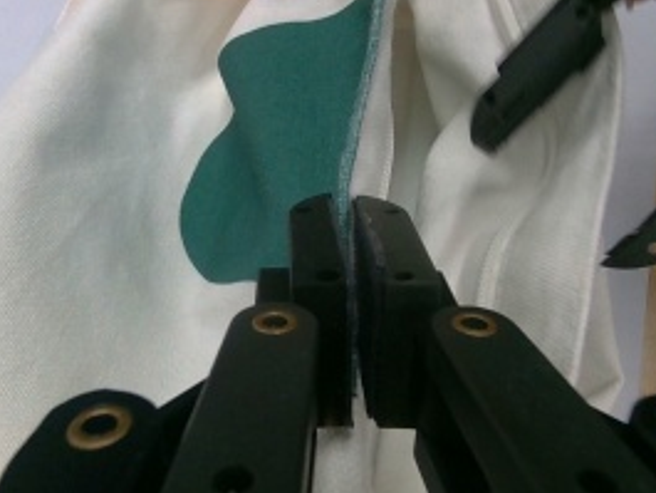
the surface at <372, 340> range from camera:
87 mm
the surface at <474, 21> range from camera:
202 mm
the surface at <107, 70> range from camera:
193 mm
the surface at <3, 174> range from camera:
153 mm
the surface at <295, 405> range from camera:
61 mm
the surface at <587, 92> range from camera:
171 mm
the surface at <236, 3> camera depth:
237 mm
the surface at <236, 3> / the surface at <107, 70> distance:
73 mm
